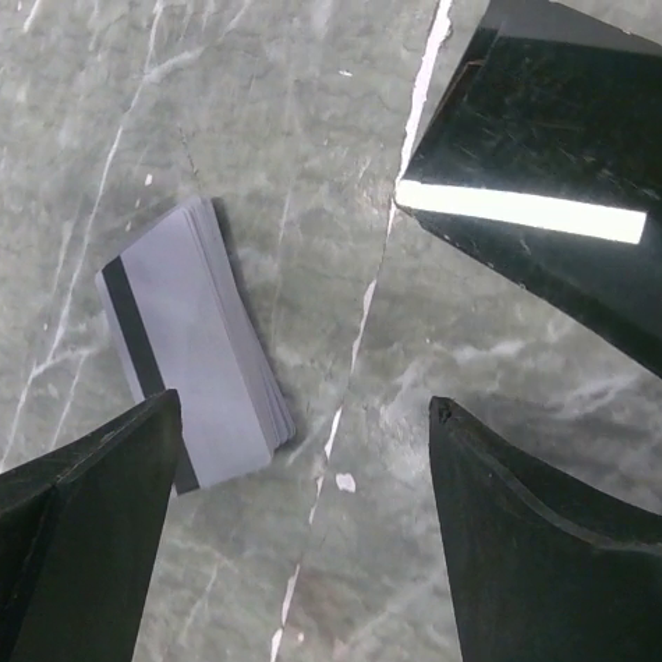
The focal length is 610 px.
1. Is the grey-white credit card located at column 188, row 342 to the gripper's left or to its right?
left
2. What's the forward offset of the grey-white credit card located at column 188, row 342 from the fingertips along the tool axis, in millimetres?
42
